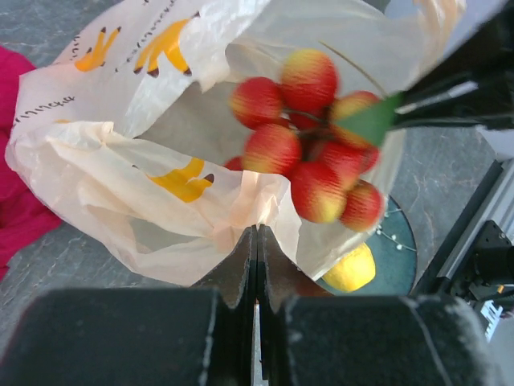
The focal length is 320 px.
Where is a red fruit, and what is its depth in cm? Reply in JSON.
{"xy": [255, 100], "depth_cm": 19.9}
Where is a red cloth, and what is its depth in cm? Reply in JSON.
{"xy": [26, 219], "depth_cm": 32.9}
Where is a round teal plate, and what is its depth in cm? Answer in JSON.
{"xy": [395, 261], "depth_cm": 48.5}
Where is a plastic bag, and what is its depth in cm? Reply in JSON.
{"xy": [100, 146], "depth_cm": 19.3}
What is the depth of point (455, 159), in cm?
62.5
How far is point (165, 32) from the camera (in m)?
0.23
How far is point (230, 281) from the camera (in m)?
0.09
